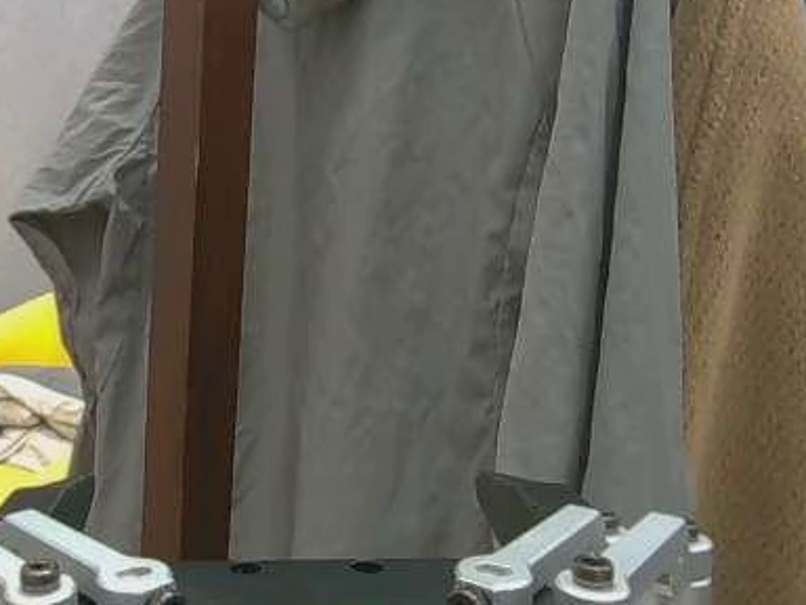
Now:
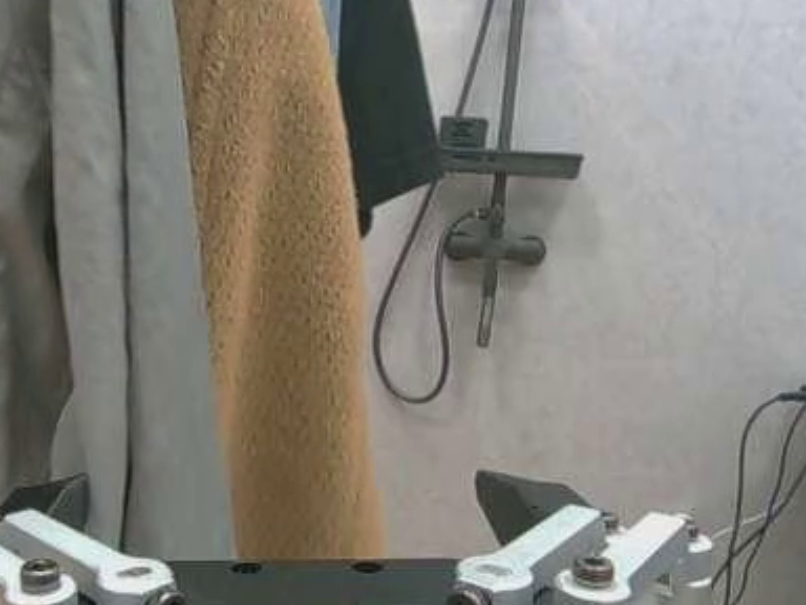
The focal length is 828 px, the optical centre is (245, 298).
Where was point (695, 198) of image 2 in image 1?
out of view
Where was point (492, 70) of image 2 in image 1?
out of view
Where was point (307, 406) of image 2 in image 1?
[787, 424]
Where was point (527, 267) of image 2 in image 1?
out of view
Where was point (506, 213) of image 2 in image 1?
out of view
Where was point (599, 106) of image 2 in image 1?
out of view
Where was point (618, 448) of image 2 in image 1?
out of view
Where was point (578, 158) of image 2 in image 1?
out of view
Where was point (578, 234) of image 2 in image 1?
out of view
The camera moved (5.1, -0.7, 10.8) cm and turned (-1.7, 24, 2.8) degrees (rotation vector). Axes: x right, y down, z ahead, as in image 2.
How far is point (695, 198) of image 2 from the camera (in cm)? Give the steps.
Same point in image 1: out of view, so can't triangulate
Depth by eye ≈ 153.1 cm
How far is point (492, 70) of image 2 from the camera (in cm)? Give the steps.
Same point in image 1: out of view, so can't triangulate
Depth by eye ≈ 160.6 cm
